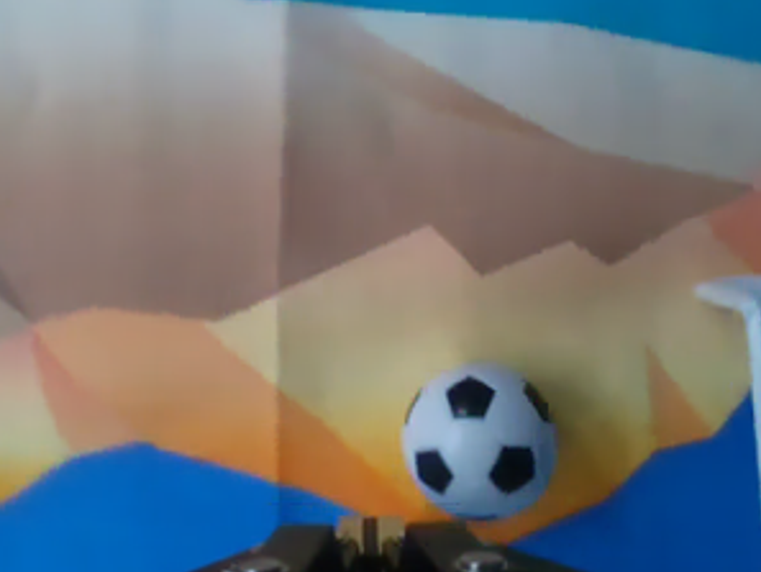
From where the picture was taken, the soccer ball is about twenty-four centimetres away.
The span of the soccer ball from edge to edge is three centimetres.
